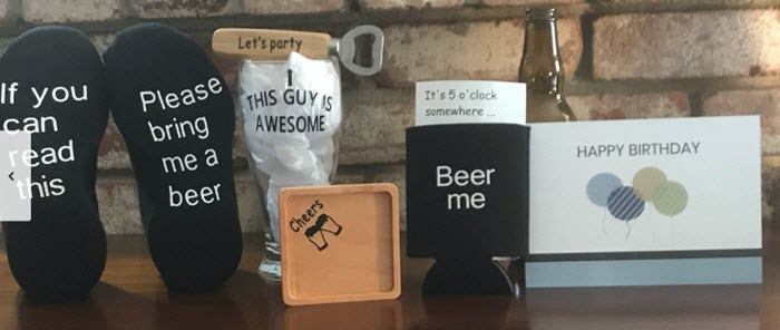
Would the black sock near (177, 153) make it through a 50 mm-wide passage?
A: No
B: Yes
A
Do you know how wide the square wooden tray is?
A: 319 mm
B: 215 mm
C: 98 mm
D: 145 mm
C
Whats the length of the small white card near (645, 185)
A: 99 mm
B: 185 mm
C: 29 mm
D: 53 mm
B
